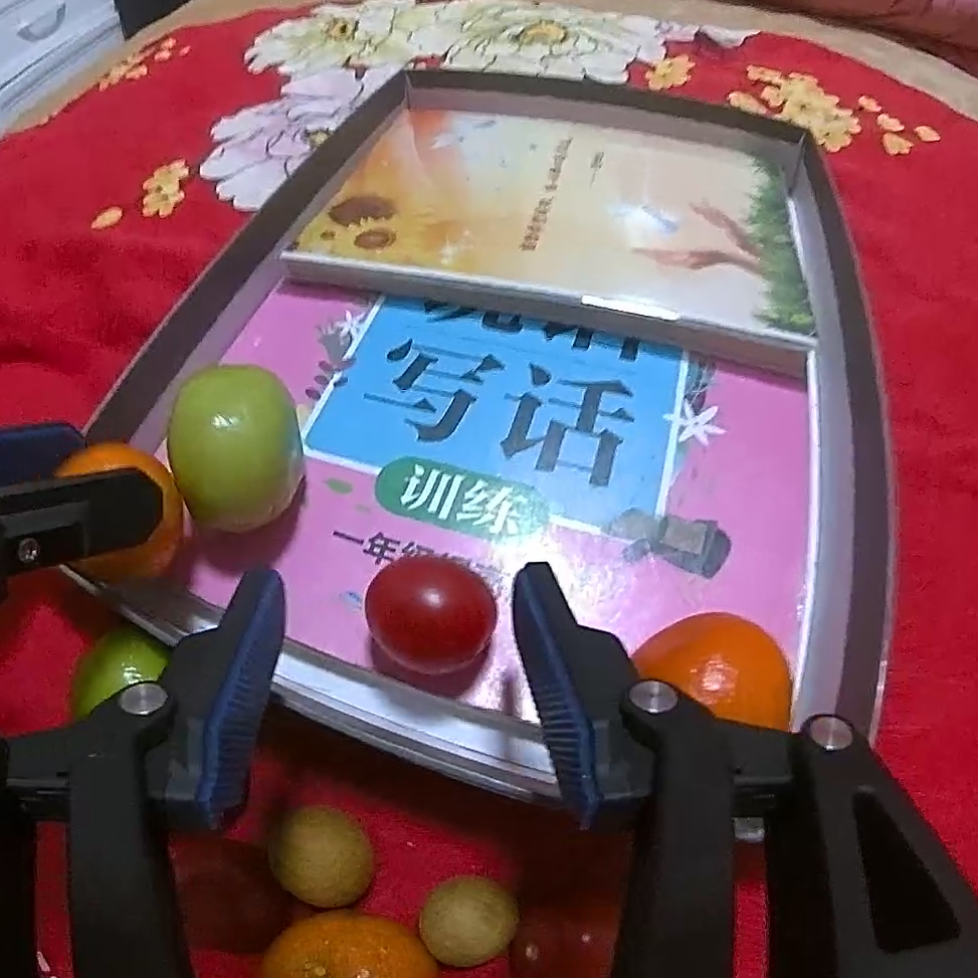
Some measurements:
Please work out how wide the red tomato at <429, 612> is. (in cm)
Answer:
3.0 centimetres
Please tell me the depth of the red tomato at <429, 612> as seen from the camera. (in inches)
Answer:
5.2 inches
